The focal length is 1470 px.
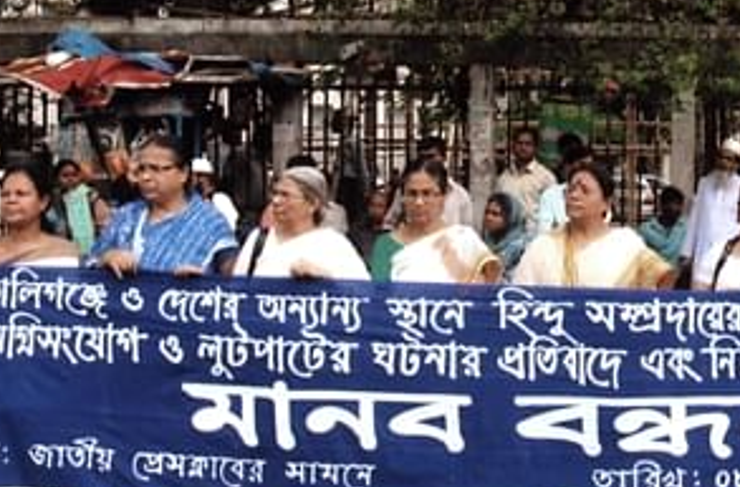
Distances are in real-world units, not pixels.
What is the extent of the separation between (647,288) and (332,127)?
828cm

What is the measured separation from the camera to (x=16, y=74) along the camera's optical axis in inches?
417

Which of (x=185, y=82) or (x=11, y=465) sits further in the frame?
(x=185, y=82)

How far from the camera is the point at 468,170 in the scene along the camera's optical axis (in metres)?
12.2

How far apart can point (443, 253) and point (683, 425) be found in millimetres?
1078

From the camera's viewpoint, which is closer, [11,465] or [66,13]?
[11,465]

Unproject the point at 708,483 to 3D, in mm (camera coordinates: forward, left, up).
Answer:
(4781, -1117, -796)

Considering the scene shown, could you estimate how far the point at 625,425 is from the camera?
4.82 meters

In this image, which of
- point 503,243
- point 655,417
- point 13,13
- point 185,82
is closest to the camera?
point 655,417

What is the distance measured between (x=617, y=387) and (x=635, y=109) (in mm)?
7059

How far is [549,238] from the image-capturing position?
5.37 meters

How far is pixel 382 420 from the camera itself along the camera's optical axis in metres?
4.96

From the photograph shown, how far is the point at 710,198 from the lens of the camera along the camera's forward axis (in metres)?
9.57

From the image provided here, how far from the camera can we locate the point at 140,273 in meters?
5.19

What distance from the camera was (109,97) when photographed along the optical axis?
1078 centimetres

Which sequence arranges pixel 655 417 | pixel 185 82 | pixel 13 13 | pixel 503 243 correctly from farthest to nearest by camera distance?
pixel 13 13
pixel 185 82
pixel 503 243
pixel 655 417

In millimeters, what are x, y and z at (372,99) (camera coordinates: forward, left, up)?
(12577, -26, 1225)

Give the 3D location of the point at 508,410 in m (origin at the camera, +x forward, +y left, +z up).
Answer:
(4.89, -0.46, -0.56)

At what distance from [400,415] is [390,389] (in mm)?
91

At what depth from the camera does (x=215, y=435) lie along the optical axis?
5.09 m

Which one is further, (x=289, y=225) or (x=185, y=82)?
(x=185, y=82)

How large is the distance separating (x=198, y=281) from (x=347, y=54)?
697cm

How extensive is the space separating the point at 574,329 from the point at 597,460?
17.4 inches
